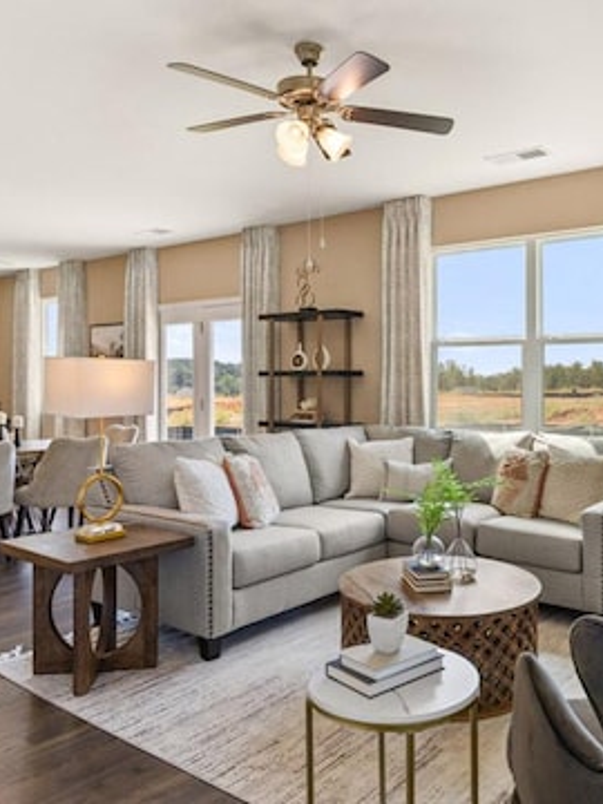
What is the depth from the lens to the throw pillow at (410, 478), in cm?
471.9
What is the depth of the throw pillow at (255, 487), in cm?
393.0
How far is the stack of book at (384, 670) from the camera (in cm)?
187.0
